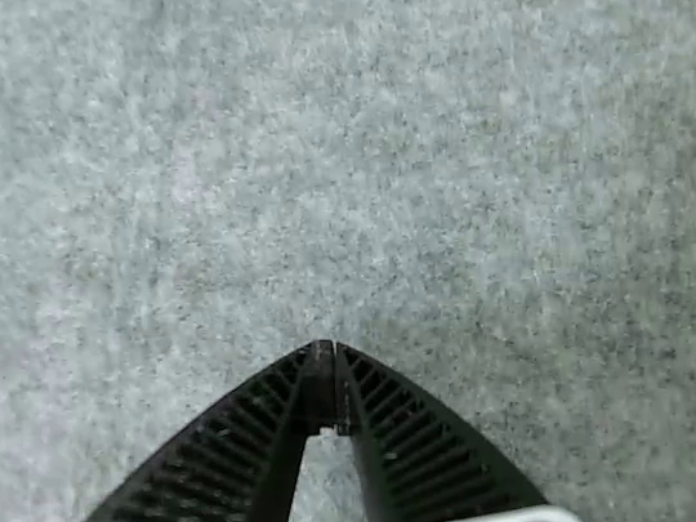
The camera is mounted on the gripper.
For point (308, 485) versus point (441, 410), the deeper object is point (308, 485).
The distance from the camera to point (263, 18) is 147 mm.
In this image, point (1, 304) is behind point (654, 395) by roughly 27 mm.
Point (355, 340) sits 137 mm from the camera.
The segment joining point (654, 395) and point (596, 266) has a length of 30 mm.
Judging by eye, point (596, 266) is 130 mm from the camera.
